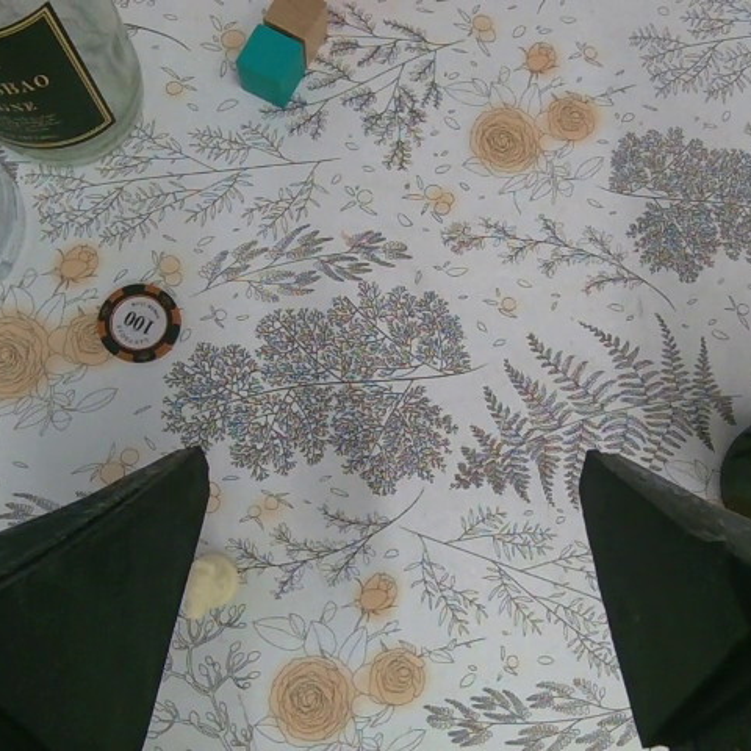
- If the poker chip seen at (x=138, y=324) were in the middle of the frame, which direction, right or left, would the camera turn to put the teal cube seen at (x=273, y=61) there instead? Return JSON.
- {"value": "right"}
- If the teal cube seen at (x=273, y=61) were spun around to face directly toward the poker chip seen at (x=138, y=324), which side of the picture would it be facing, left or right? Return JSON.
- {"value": "left"}
